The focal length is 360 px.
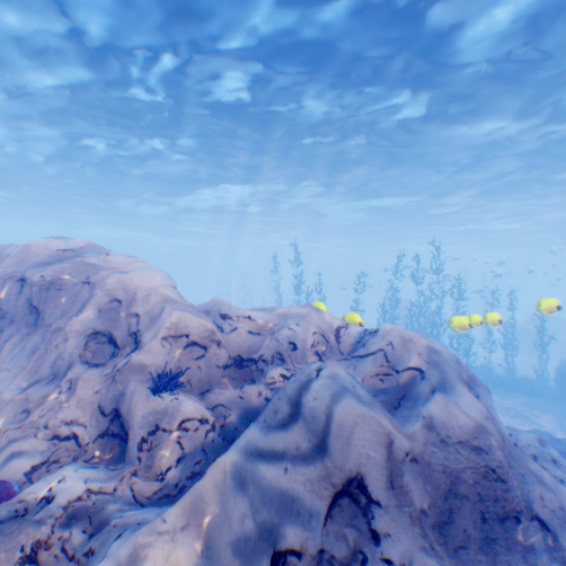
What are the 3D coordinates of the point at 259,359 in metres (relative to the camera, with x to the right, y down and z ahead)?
(-0.43, 1.33, 6.38)

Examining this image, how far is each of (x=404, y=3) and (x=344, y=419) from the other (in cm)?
1128

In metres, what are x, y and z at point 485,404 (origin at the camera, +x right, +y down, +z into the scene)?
(3.34, 2.01, 6.25)

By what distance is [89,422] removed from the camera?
523cm

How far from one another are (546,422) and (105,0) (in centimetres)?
2242

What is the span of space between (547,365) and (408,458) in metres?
31.1

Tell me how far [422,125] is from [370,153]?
12.6 ft

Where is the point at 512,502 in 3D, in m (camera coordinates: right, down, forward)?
(2.72, 2.62, 4.55)

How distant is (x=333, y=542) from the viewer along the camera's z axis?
348 centimetres

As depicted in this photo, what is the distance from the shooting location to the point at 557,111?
15.6m

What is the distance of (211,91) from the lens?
1449cm

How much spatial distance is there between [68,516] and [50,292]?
432 centimetres

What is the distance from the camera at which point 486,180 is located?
979 inches

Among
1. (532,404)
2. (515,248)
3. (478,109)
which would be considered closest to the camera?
(478,109)

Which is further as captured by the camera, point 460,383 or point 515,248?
point 515,248

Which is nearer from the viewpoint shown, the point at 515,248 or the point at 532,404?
the point at 532,404

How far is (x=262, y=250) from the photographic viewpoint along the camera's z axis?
234 ft

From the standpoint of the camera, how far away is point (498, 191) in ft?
88.8

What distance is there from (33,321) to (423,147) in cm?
1950

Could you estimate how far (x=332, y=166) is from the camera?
2281 cm

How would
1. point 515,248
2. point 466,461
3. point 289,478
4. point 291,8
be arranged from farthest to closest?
point 515,248, point 291,8, point 466,461, point 289,478

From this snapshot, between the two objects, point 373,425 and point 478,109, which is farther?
point 478,109

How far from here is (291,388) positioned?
4063 mm
